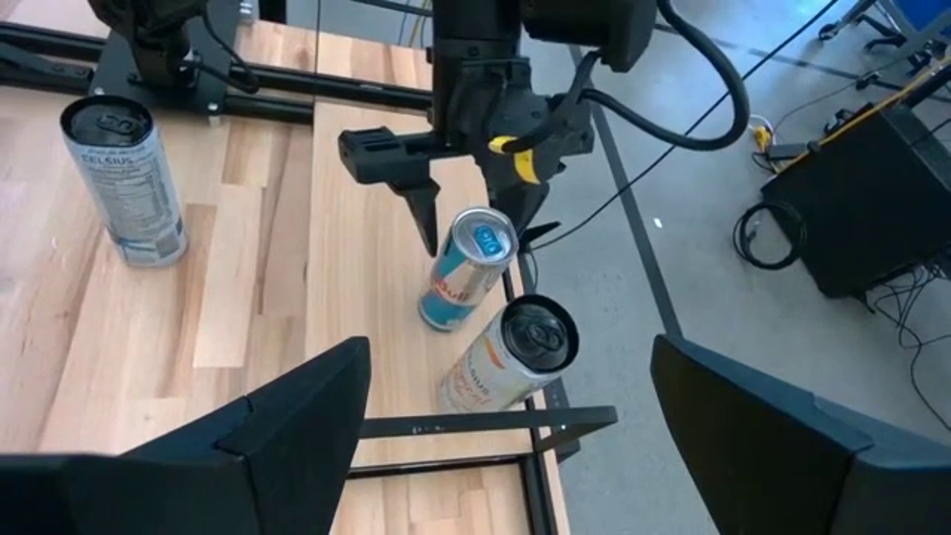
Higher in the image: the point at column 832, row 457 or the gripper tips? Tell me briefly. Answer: In the image, the gripper tips appear higher than the point at column 832, row 457.
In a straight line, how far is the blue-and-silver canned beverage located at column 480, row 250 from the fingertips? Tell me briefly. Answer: Around 0.253 metres, I'd say.
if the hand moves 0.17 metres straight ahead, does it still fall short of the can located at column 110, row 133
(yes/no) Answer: Yes
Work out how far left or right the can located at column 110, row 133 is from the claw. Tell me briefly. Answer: Approximately 0.266 metres to the left.
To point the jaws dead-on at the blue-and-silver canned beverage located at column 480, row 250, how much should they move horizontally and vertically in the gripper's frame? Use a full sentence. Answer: The gripper should go 0.005 metres to the left and 0.057 metres down.
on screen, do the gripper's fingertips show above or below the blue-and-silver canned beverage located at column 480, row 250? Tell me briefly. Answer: In the image, the gripper's fingertips are below the blue-and-silver canned beverage located at column 480, row 250.
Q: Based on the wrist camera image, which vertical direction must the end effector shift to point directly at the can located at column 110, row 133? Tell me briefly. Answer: Move up in the image.
